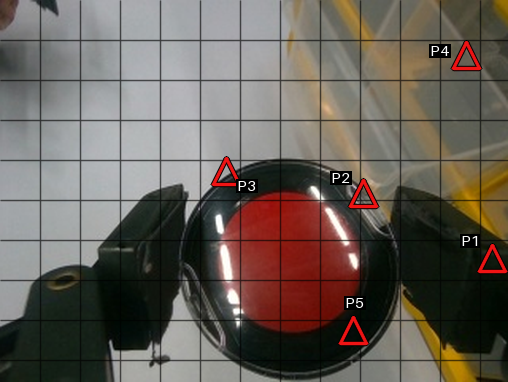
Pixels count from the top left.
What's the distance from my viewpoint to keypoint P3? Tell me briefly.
Its depth is about 34.9 centimetres.
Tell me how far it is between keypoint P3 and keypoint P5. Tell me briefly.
It comes to 28.5 centimetres.
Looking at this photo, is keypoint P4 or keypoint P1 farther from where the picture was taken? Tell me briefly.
Keypoint P4 is further.
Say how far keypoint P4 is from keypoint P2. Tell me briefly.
About 14.1 centimetres, straight-line.
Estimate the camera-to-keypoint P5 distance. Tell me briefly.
Somewhere near 7.2 centimetres.
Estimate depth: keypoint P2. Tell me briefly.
About 8.7 centimetres from the camera.
